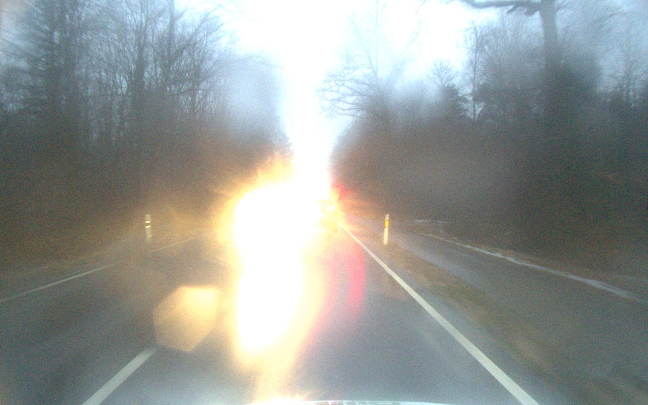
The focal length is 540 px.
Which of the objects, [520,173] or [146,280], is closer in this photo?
[146,280]

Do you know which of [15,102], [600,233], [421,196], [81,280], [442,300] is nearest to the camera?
[442,300]

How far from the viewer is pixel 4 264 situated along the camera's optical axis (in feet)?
57.0

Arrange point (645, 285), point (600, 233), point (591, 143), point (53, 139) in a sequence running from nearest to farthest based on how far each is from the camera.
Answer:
point (645, 285)
point (600, 233)
point (591, 143)
point (53, 139)

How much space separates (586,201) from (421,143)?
3289cm

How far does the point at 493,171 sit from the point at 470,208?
5.85 m

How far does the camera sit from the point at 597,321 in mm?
7369

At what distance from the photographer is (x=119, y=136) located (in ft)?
115

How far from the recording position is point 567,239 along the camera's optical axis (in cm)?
1976

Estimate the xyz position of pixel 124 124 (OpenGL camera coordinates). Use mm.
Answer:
(-13244, 4594, -35232)

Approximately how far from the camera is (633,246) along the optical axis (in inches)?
620

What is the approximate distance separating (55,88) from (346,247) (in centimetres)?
1816

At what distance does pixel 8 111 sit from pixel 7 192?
209 inches

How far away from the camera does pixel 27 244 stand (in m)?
19.1

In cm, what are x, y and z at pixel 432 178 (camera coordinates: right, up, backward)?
(1018, 200, -5391)

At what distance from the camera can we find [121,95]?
29332 mm

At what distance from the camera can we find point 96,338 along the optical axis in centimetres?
617

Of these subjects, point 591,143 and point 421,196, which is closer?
point 591,143

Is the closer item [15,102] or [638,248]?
[638,248]

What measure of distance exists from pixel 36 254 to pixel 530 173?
62.6 ft

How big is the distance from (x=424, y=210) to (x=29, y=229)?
33.3 meters

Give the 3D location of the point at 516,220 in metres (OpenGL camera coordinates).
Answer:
(8.34, -0.92, -24.29)

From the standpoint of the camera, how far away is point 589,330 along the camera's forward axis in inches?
275
